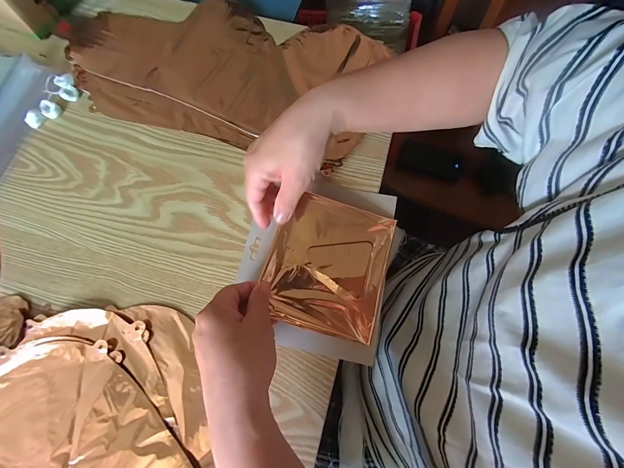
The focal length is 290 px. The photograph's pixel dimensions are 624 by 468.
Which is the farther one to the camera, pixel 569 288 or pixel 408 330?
pixel 408 330

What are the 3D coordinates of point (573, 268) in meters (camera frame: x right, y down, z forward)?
(0.174, 0.023, 0.192)

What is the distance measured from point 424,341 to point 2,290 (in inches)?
19.06

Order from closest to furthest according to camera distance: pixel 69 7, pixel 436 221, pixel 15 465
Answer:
pixel 15 465 < pixel 69 7 < pixel 436 221

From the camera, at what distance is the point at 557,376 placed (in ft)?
0.573

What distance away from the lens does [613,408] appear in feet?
0.486

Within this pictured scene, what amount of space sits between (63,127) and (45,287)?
217 mm

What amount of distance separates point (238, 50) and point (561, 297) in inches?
18.73

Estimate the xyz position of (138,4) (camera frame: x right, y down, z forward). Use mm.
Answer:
(-276, -365, 457)

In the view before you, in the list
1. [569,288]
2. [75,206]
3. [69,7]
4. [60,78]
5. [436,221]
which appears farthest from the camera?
[436,221]

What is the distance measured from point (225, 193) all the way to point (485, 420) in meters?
0.335

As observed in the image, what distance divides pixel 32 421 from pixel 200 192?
28.5cm

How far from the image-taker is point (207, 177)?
0.365 m

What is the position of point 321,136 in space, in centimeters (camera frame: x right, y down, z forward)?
(0.9, -8.4, 24.7)

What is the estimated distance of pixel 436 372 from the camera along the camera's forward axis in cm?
29.7

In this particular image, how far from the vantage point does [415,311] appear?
376 mm

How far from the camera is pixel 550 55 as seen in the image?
0.737 feet

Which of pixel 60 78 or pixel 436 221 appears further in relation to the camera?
pixel 436 221

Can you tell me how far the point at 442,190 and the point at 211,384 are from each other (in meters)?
0.702

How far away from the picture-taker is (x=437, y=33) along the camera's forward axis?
146.8cm

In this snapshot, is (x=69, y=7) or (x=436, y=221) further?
(x=436, y=221)

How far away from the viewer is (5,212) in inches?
13.96

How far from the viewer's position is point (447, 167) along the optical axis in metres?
0.726
